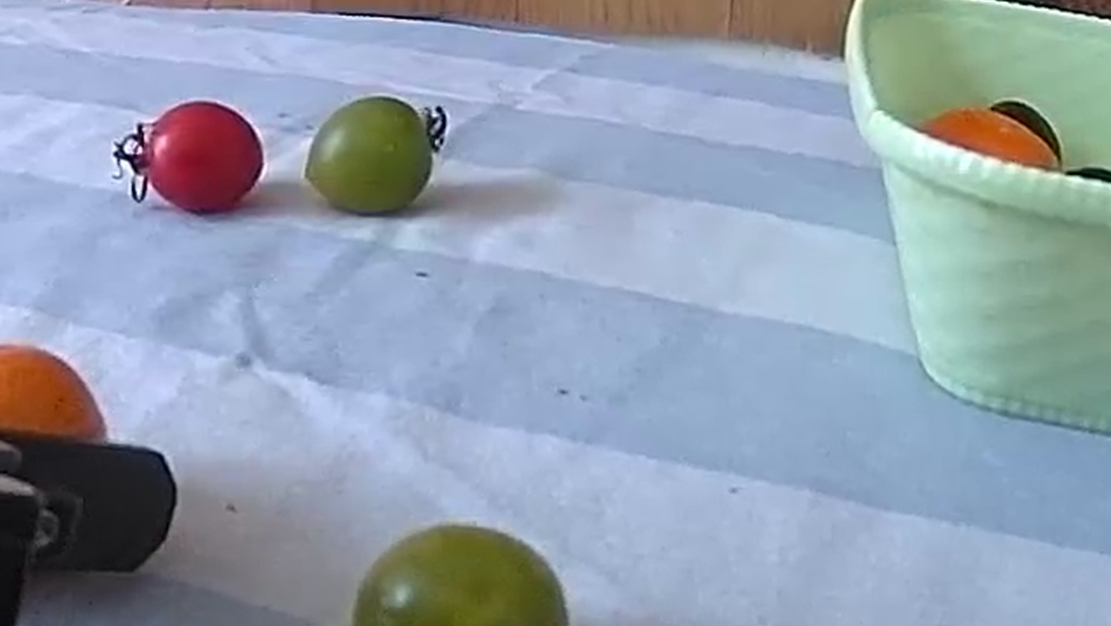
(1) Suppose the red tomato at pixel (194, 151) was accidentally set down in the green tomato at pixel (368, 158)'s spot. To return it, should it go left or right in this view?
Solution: Left
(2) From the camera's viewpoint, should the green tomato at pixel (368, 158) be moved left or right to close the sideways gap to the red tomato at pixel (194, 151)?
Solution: Left
